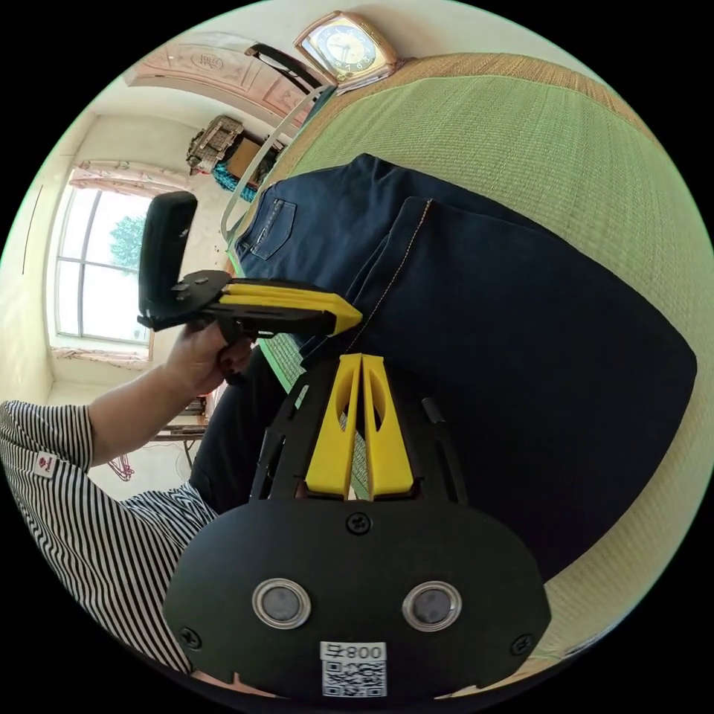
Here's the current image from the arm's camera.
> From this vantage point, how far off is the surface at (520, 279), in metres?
The depth is 0.126 m.
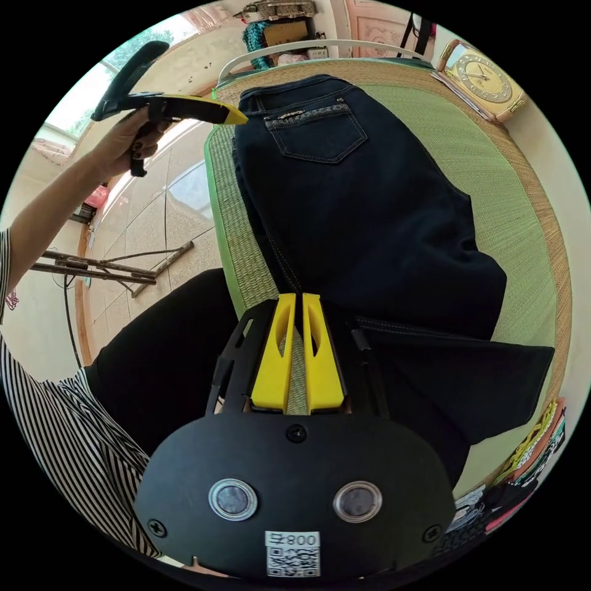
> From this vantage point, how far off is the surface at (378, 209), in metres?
The depth is 0.175 m.
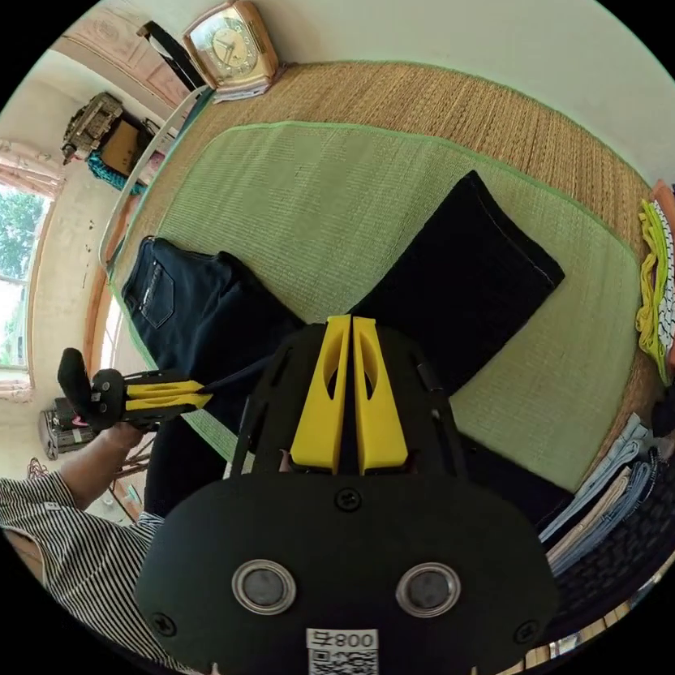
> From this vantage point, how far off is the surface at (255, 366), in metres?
The depth is 0.356 m.
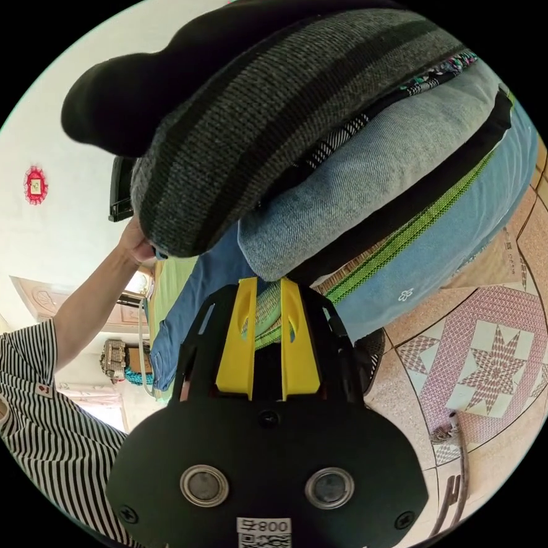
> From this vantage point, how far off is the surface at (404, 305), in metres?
The depth is 0.234 m.
